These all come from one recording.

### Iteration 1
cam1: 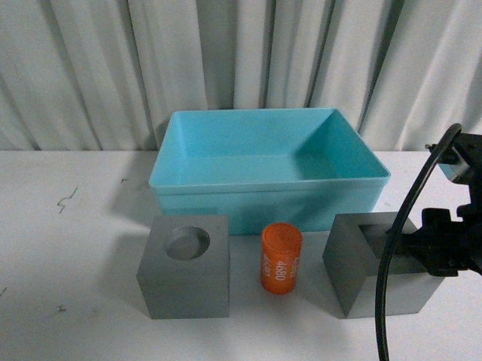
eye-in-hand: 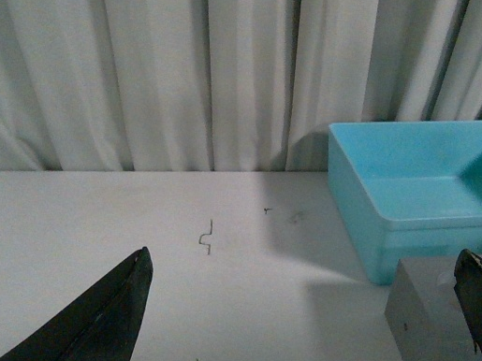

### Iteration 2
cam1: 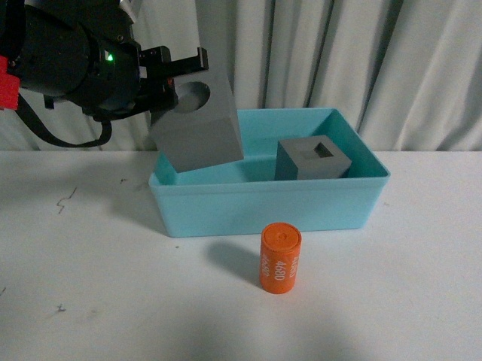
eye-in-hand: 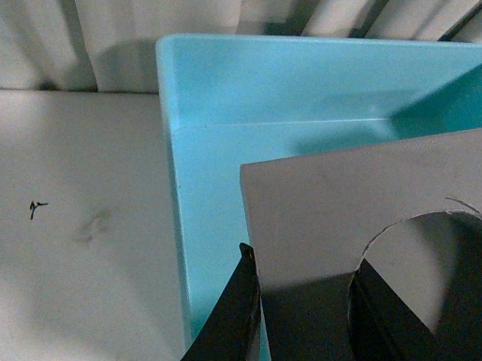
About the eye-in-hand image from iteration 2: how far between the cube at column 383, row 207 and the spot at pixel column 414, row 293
approx 3.0 cm
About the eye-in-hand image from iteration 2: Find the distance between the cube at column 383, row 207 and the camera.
Roughly 8.9 cm from the viewpoint.
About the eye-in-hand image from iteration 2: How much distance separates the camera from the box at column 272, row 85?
Its depth is about 31.2 cm.
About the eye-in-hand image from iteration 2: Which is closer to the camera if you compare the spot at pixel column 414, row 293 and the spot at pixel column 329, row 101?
The spot at pixel column 414, row 293 is nearer.
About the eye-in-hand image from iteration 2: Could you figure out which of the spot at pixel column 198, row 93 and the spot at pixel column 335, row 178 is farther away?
The spot at pixel column 198, row 93.
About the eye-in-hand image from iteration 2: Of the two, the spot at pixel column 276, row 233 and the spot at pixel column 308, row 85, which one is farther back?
The spot at pixel column 308, row 85, it's more distant.
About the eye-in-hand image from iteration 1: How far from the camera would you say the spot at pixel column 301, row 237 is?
I'd estimate 49.6 cm.
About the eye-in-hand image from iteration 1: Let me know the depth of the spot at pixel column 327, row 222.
Close to 52.1 cm.
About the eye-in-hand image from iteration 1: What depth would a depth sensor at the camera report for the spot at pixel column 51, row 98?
About 56.0 cm from the camera.
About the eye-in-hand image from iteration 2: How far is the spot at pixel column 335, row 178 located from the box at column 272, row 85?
~23.6 cm
